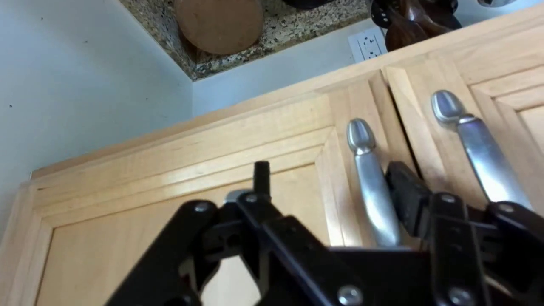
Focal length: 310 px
Q: Tell me the depth offset from the handle at (374, 191) to pixel (363, 68).
A: 0.079m
Q: Tell me the distance from the camera to pixel (343, 94).
A: 0.213m
Q: which one is more distant pixel (190, 115) or pixel (24, 152)
A: Pixel (190, 115)
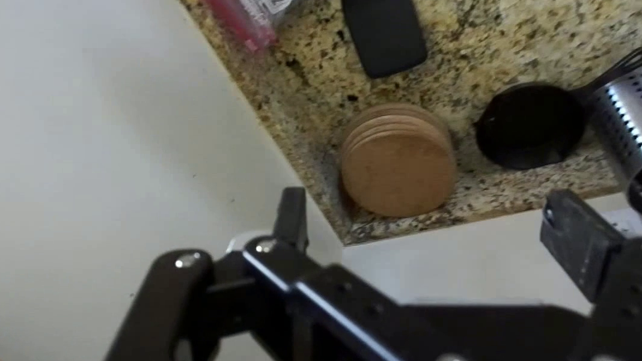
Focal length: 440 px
Q: Tell me the distance from the camera to the black spatula at (382, 18).
A: 0.584m
Q: which one is more distant pixel (190, 355) or pixel (583, 131)
A: Pixel (583, 131)
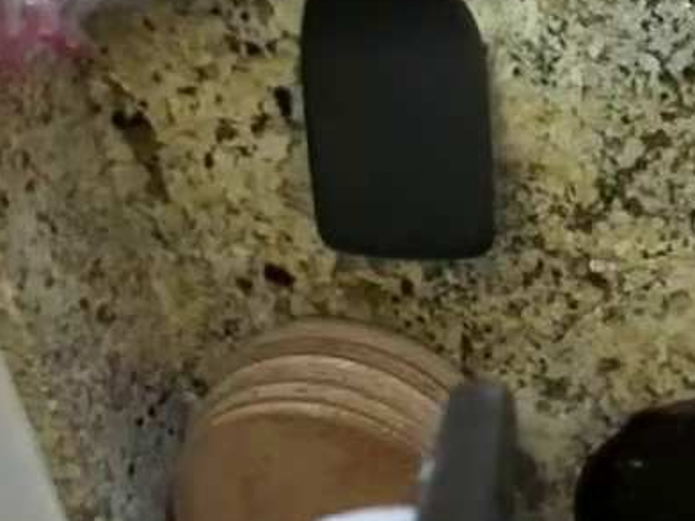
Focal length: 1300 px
Q: Tell me the distance from the camera to pixel (327, 390).
A: 0.675m
